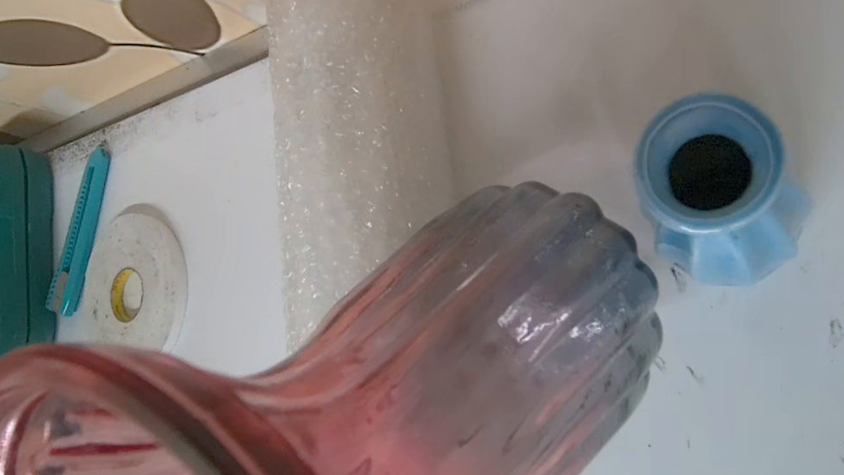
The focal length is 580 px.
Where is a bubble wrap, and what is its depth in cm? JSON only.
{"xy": [352, 67], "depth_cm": 30.1}
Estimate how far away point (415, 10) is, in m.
0.319
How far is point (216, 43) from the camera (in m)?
0.458
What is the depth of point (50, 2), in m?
0.403
